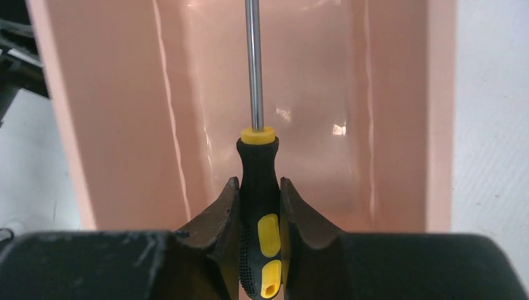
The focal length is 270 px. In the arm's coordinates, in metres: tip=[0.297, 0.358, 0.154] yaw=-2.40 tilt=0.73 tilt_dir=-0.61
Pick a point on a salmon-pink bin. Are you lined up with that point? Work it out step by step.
Salmon-pink bin: at (125, 112)
Spot straight below the gripper: (262, 184)
Error right in the image ≈ -0.115 m
Error up in the image ≈ 0.039 m
Image right, in the arm's axes = (cos(yaw), sin(yaw)) = (cos(-2.40), sin(-2.40)) = (-0.737, -0.675)
Image up, in the arm's axes = (-sin(yaw), cos(yaw)) = (0.675, -0.737)
Move = error right × image right + error up × image up = -0.115 × (-0.737, -0.675) + 0.039 × (0.675, -0.737) = (0.111, 0.049) m
Goal = tip + move = (0.297, 0.358) + (0.111, 0.049) = (0.408, 0.407) m
Length of the move = √(0.111² + 0.049²) = 0.121 m
Lined up (within 0.02 m)? 0.121 ≥ 0.02, so no
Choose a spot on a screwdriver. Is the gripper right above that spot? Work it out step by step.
Screwdriver: at (257, 156)
Spot straight below the gripper: (262, 184)
Error right in the image ≈ 0.003 m
Error up in the image ≈ 0.019 m
Image right, in the arm's axes = (cos(yaw), sin(yaw)) = (cos(-2.40), sin(-2.40)) = (-0.737, -0.675)
Image up, in the arm's axes = (-sin(yaw), cos(yaw)) = (0.675, -0.737)
Move = error right × image right + error up × image up = 0.003 × (-0.737, -0.675) + 0.019 × (0.675, -0.737) = (0.011, -0.016) m
Goal = tip + move = (0.297, 0.358) + (0.011, -0.016) = (0.308, 0.342) m
Length of the move = √(0.011² + (-0.016)²) = 0.019 m
Lined up (within 0.02 m)? 0.019 < 0.02, so yes
